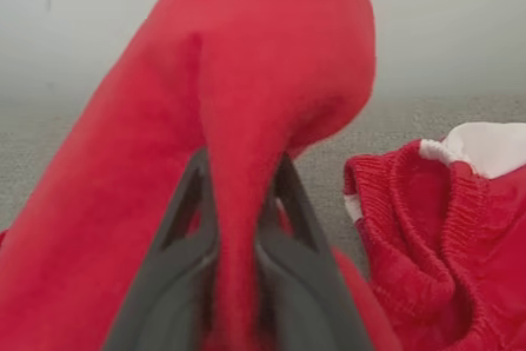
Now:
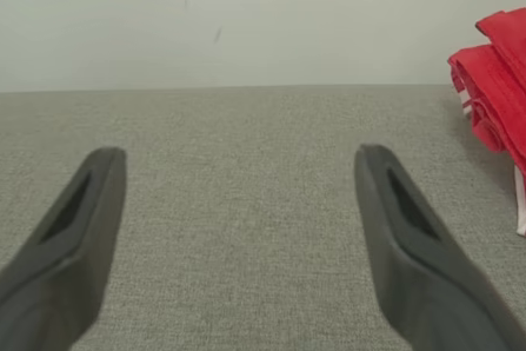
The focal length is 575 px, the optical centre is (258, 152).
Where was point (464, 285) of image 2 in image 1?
on the gripper
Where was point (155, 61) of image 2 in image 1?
out of view
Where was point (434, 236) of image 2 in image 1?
on the gripper
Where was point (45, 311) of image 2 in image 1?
on the gripper
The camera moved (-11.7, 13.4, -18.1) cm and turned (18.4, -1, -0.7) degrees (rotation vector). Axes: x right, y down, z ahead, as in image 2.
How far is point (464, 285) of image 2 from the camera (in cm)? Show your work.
In image 1: it moves with the camera, so can't triangulate
Depth ≈ 7.8 cm
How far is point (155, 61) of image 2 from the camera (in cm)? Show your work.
In image 1: out of view, so can't triangulate
Depth ≈ 64.4 cm
